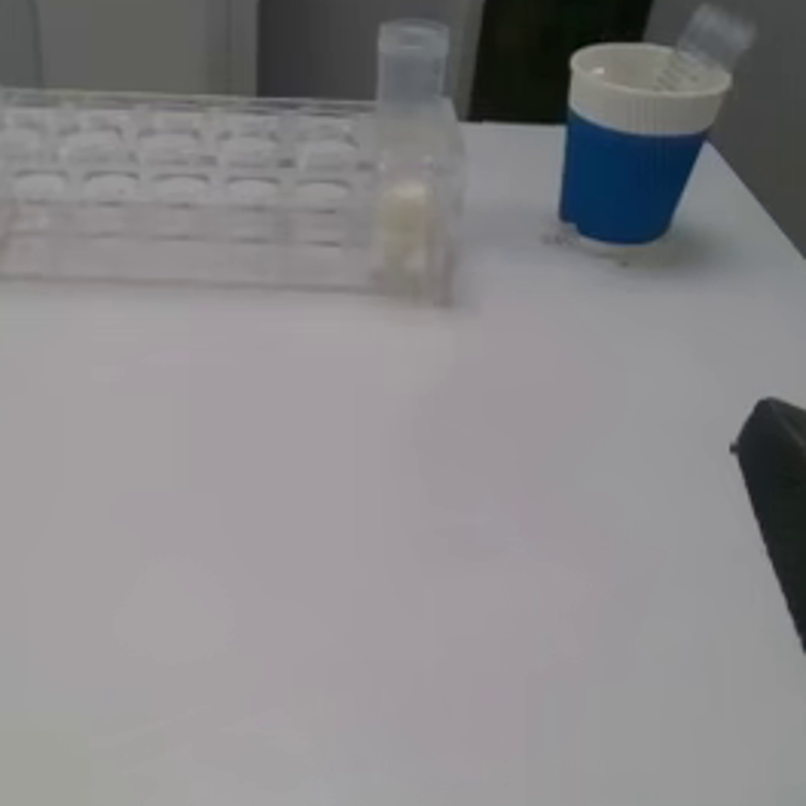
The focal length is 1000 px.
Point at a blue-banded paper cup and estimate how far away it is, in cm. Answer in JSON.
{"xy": [636, 123], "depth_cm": 47.3}
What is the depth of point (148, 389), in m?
0.42
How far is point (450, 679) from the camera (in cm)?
30.6
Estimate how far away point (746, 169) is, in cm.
153.7
